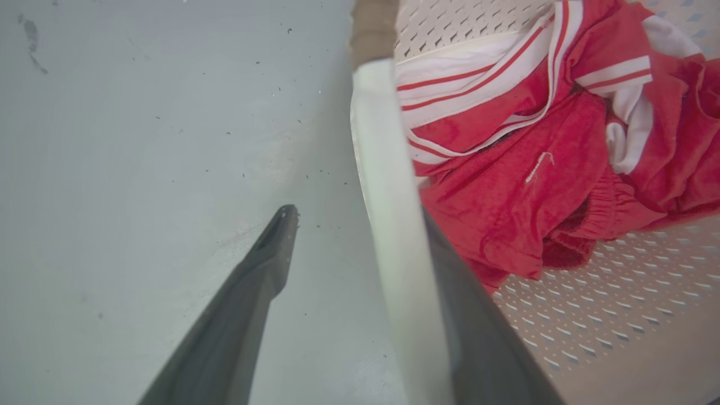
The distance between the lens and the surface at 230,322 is 0.06 meters.
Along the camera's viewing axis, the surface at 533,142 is 0.22 meters out.
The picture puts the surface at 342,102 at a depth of 0.24 meters.
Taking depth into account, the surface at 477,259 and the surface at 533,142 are 0.10 meters apart.
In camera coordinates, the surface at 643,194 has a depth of 0.19 meters.
